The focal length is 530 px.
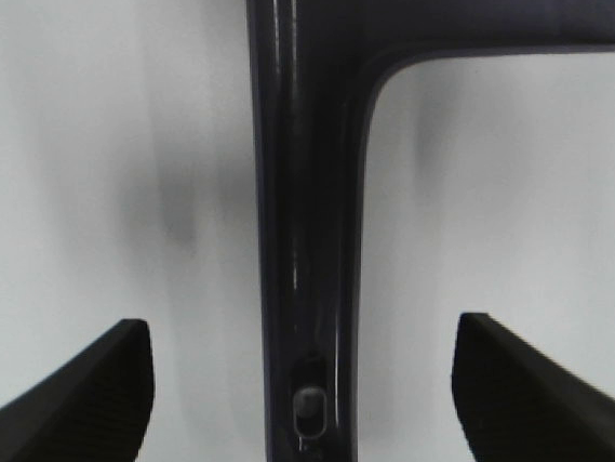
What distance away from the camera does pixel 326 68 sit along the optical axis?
0.507ft

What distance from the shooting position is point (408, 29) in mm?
153

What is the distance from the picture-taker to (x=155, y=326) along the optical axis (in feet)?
0.59

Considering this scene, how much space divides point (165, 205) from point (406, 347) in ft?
0.31

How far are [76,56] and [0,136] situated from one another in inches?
1.30

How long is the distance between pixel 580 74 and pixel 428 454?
0.466 ft

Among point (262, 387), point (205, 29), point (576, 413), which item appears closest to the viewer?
point (576, 413)

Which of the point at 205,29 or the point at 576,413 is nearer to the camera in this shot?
the point at 576,413

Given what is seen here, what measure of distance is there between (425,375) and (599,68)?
11.4 centimetres

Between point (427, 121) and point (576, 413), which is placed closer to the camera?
point (576, 413)

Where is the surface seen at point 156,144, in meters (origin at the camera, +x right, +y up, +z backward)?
(-0.045, 0.026, -0.159)

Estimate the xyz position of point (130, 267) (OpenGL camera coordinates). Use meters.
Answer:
(-0.057, -0.012, -0.173)

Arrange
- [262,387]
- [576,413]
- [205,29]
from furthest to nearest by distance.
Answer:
[262,387], [205,29], [576,413]

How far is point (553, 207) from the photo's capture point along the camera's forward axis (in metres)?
0.18

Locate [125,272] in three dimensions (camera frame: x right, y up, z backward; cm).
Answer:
(-5.9, -1.3, -17.3)

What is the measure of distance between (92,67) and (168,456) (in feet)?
0.45

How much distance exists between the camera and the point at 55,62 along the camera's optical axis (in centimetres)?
14.9

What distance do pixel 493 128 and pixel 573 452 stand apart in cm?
11.0

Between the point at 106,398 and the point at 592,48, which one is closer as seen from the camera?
the point at 106,398

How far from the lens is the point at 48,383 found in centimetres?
8.9

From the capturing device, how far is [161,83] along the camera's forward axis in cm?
15.3

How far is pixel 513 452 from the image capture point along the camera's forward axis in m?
0.10

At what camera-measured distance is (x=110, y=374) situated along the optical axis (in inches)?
3.78
